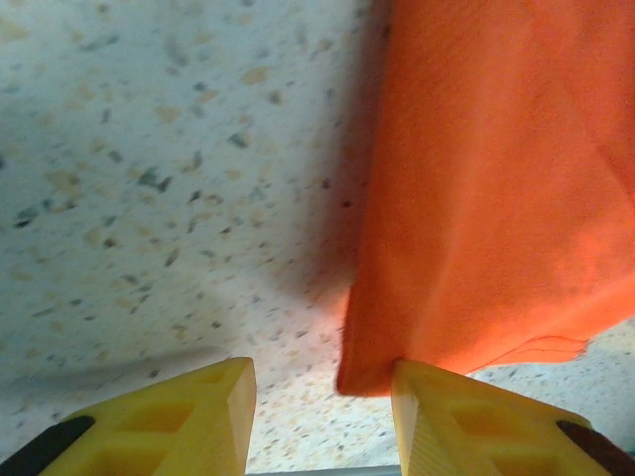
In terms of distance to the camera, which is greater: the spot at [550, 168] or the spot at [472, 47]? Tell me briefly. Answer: Farther: the spot at [550, 168]
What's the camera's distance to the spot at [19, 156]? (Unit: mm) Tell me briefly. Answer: Roughly 62 mm from the viewpoint.
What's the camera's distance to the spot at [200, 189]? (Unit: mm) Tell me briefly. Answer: It's 77 mm away.
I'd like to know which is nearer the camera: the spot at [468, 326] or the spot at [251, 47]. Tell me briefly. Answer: The spot at [251, 47] sits closer.
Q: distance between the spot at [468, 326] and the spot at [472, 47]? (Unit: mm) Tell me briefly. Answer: They're about 86 mm apart.
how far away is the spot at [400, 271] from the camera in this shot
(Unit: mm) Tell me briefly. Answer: 100 mm from the camera.
